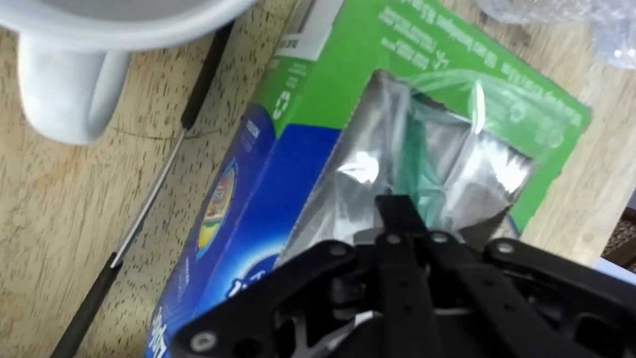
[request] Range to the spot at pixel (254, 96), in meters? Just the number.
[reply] 0.198
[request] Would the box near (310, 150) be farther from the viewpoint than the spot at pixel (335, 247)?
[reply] yes
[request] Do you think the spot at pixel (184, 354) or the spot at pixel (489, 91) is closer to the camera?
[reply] spot at pixel (184, 354)
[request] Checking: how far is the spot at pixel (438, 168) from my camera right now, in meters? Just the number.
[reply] 0.162
